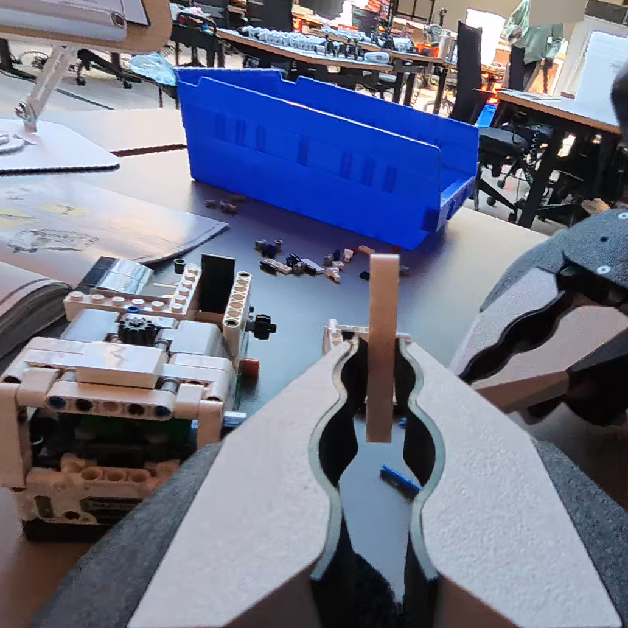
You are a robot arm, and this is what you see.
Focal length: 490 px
The camera sees the white beam located at [382, 322] at a depth of fourteen centimetres.
Comparing the surface at [241, 543] with the blue bin located at [325, 170], the object at greater depth is the blue bin located at [325, 170].
Ranking the surface at [284, 156] and the surface at [134, 112] by depth, the farther comes out as the surface at [134, 112].
From the lens, the surface at [550, 52] is about four hundred sixty-five centimetres away.
Between the surface at [184, 509] and the surface at [134, 112], the distance is eighty-five centimetres.
Judging by eye, the surface at [184, 509] is eight centimetres from the camera.
Out of the surface at [193, 327] and the surface at [482, 568], the one further from the camera is the surface at [193, 327].
From the blue bin located at [325, 170] to the white beam located at [382, 322] it is forty-one centimetres.
